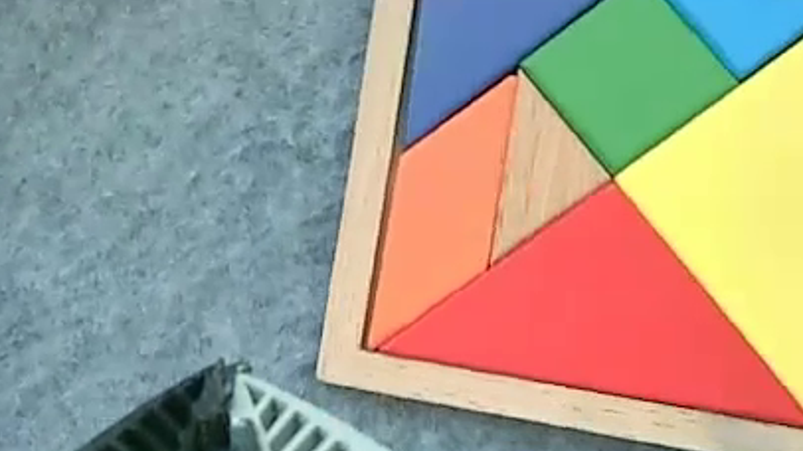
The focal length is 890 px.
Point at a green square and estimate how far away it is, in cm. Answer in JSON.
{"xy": [631, 68], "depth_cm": 21.1}
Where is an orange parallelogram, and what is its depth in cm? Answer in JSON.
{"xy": [444, 208], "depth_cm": 21.7}
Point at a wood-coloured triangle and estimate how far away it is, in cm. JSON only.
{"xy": [542, 171], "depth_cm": 21.3}
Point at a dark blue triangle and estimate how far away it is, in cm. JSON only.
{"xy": [489, 22], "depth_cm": 22.0}
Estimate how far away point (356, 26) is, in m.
0.235
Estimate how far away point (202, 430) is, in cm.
11.4
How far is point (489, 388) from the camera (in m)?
0.210
